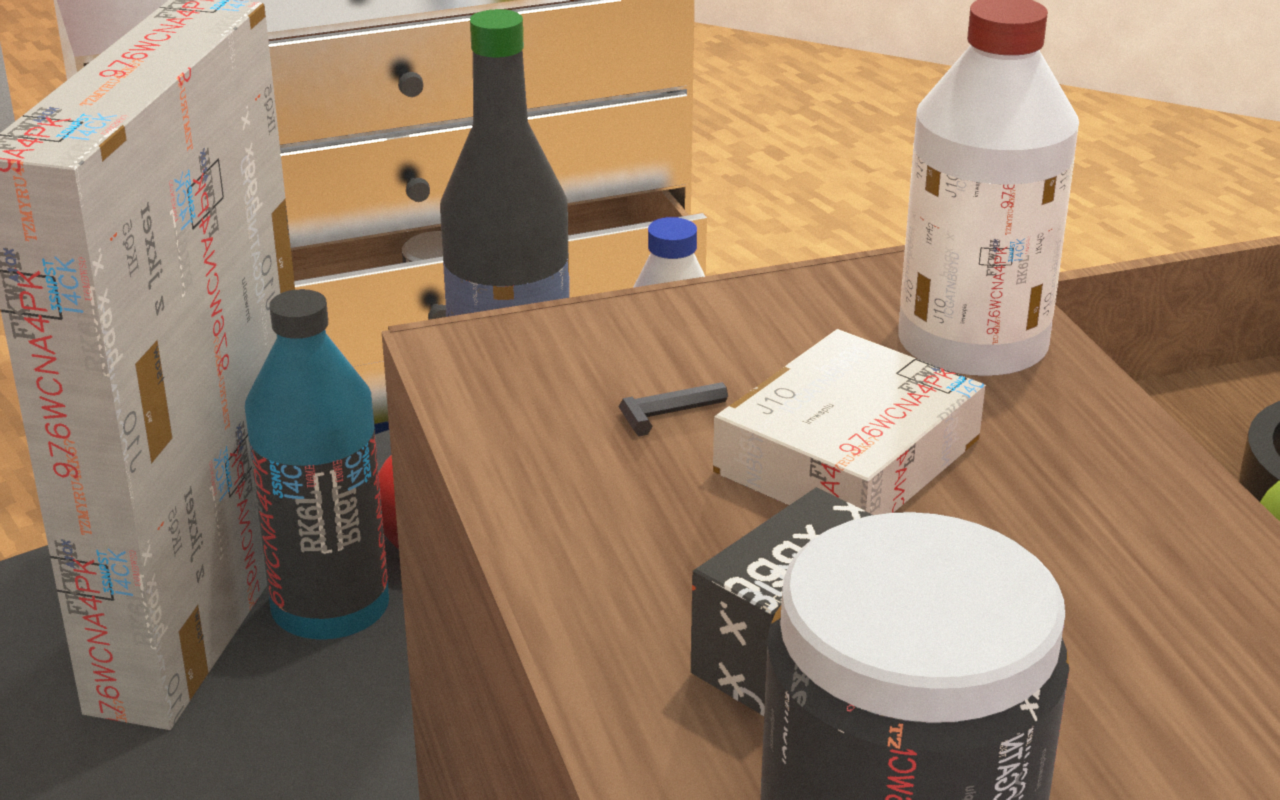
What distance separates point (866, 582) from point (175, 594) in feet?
1.929

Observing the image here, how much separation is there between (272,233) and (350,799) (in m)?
0.316

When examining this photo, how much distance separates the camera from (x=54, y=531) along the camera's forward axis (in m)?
0.973

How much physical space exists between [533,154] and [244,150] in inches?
6.93

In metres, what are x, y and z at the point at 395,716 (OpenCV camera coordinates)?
(-0.132, 0.171, 1.040)

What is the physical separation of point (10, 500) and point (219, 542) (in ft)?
4.827

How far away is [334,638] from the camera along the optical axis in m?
1.095

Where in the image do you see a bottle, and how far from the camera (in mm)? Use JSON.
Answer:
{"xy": [988, 200], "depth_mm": 762}

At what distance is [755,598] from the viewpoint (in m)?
0.607

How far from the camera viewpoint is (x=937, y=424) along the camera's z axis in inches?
28.54

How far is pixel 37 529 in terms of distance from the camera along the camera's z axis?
2368mm

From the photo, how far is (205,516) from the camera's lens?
40.86 inches

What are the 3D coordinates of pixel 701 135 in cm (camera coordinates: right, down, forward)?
(10.7, -45.9, 334.9)

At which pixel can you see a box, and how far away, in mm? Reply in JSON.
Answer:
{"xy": [848, 426], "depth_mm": 722}

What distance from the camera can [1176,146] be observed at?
3313mm

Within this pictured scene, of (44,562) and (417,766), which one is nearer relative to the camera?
(417,766)

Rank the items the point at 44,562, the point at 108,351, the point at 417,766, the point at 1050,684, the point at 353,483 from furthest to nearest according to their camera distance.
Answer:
the point at 44,562
the point at 353,483
the point at 417,766
the point at 108,351
the point at 1050,684

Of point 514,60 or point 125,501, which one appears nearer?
point 125,501

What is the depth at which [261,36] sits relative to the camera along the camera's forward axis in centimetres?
102.8
